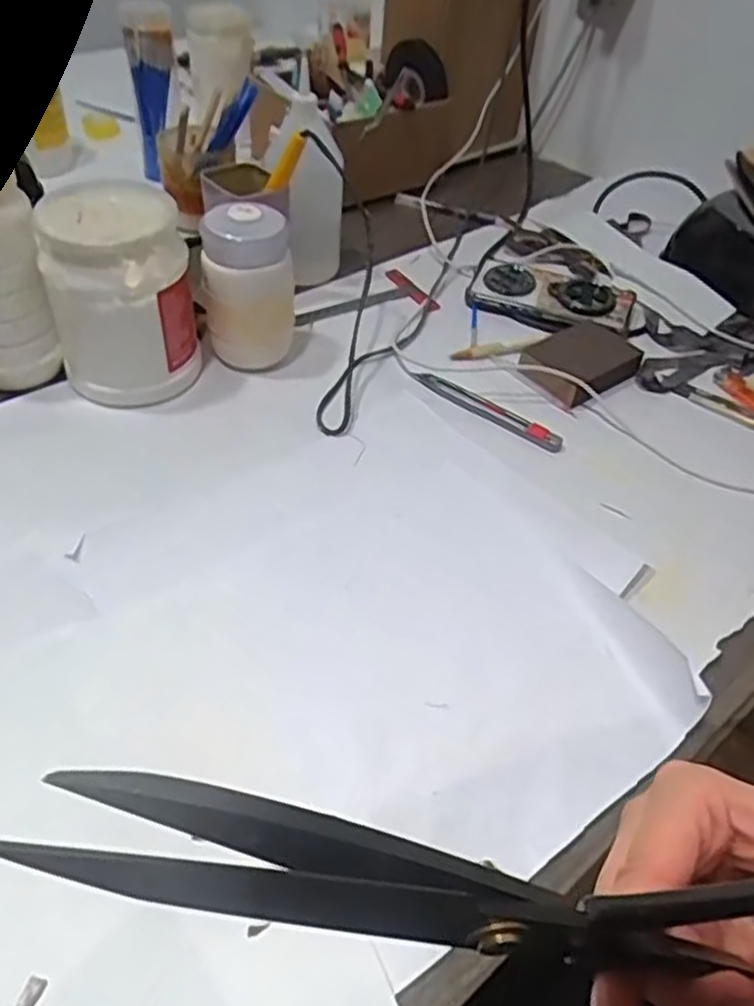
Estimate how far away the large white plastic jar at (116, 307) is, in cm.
61.6
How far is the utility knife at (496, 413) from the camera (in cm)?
65.4
